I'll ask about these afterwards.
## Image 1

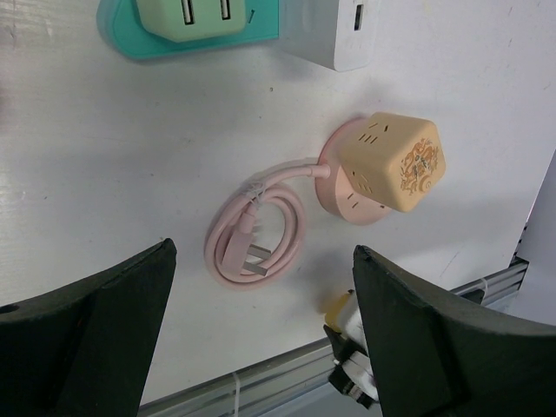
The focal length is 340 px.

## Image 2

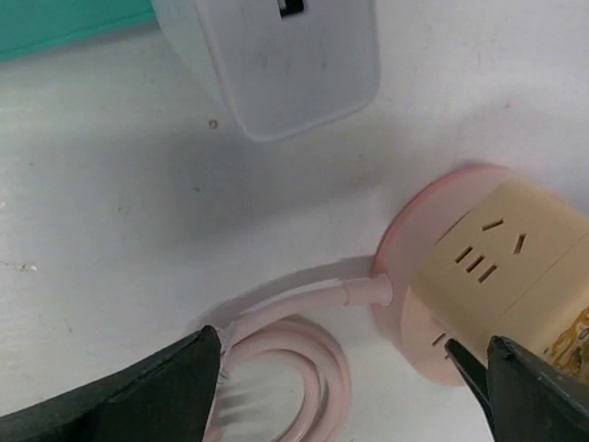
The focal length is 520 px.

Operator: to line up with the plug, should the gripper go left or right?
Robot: right
